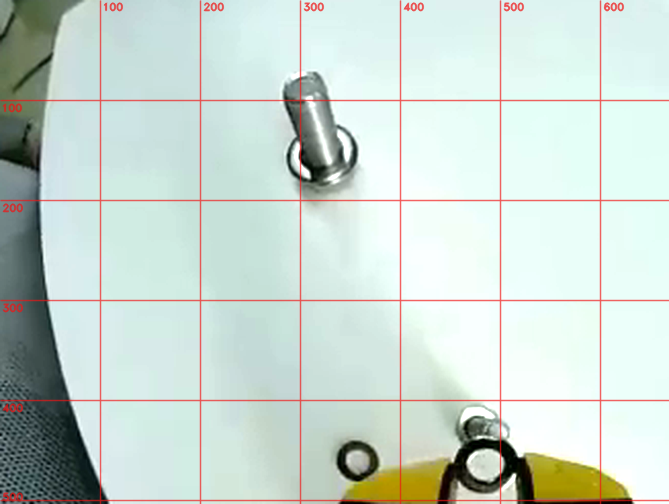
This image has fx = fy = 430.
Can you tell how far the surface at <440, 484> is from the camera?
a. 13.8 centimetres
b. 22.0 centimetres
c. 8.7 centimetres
c. 8.7 centimetres
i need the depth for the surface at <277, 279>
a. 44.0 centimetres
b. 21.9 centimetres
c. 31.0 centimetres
b. 21.9 centimetres
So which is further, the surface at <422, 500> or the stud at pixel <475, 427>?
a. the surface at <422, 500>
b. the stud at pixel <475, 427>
b. the stud at pixel <475, 427>
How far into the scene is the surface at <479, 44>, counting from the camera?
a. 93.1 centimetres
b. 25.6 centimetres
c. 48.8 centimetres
b. 25.6 centimetres
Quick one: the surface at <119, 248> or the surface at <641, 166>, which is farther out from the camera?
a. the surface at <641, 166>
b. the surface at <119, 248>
b. the surface at <119, 248>
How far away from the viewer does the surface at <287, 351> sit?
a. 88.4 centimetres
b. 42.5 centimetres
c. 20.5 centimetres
c. 20.5 centimetres
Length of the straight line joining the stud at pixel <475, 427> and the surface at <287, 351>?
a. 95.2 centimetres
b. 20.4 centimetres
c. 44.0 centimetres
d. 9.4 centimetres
d. 9.4 centimetres
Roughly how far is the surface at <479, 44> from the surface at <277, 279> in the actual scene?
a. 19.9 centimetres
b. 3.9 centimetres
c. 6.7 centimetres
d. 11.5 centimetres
a. 19.9 centimetres
